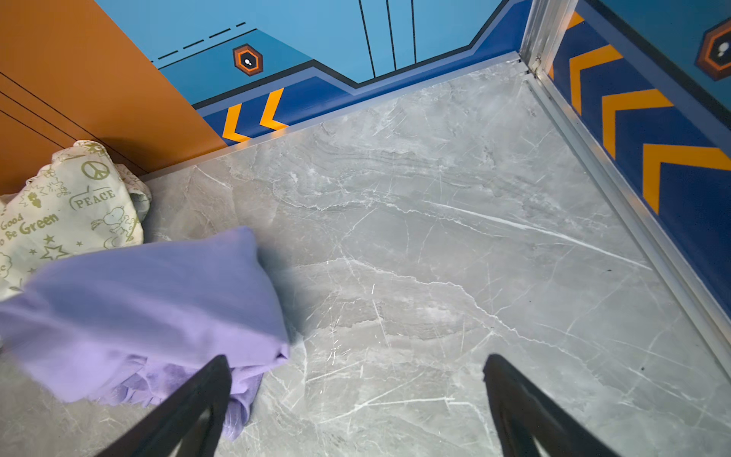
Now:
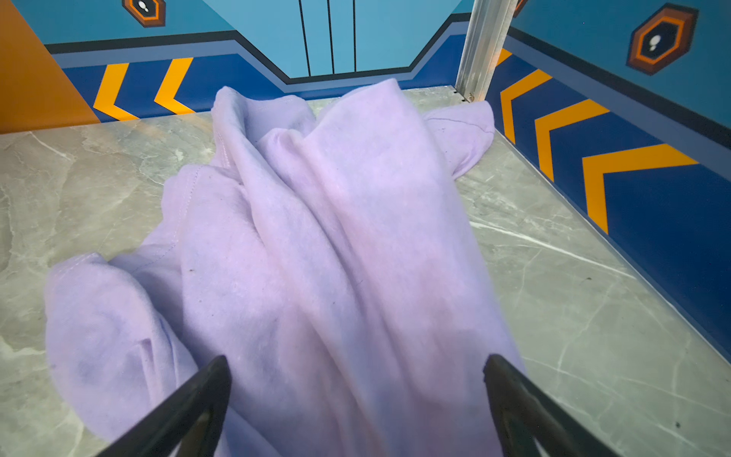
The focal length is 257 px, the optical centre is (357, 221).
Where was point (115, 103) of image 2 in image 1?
[235, 131]
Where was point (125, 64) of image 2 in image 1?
[239, 104]
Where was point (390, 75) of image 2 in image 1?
[449, 58]
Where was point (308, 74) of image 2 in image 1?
[373, 76]
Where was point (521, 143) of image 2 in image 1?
[587, 116]
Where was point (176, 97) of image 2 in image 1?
[274, 118]
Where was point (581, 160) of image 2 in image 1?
[642, 146]
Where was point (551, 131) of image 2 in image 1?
[617, 112]
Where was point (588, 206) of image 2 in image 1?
[644, 186]
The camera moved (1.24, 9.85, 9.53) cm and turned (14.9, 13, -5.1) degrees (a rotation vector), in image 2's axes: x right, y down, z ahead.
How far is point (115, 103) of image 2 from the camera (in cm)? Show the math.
Same point in image 1: (235, 131)
Lens distortion: small
Corrected for the turn = (235, 131) rotated by (-14.9, -13, 5.1) degrees = (171, 180)
Disparity in y = 180 - 103 = 77 px
Pixels from centre = 180 - 221 = -41 px
Depth = (focal length * move down - pixels from centre * move ahead) / disparity = (257 * 9.85 - (-41) * 9.53) / 77 = (2531.45 - (-390.73)) / 77 = 2922.18 / 77 = 38.0 cm
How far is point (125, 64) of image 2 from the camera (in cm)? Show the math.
Same point in image 1: (239, 104)
Lens distortion: small, but non-square pixels can throw off triangulation
Depth: about 34.8 cm
